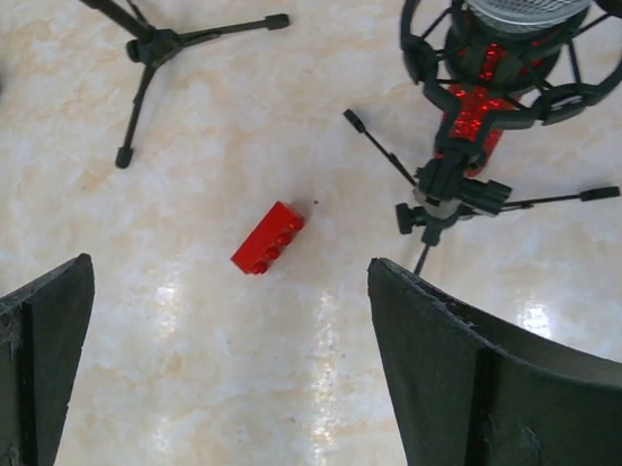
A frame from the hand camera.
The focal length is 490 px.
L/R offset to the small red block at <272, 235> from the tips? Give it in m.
0.027 m to the right
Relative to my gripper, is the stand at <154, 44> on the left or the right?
Left
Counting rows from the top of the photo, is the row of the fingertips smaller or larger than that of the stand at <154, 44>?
Larger
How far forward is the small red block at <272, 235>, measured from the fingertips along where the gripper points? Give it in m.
0.152 m
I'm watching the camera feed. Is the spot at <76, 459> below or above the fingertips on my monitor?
Below
